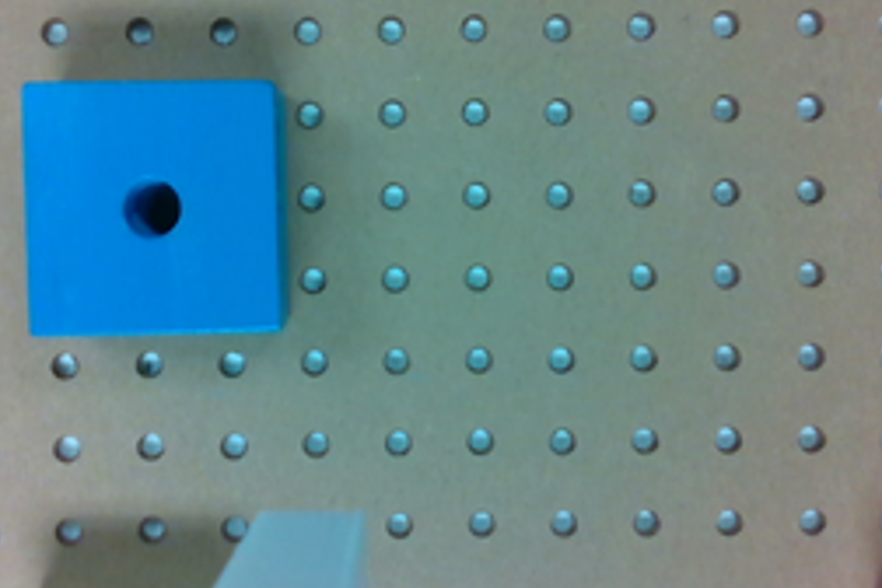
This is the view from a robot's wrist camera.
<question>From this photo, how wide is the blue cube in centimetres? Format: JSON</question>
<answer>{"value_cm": 7.1}</answer>
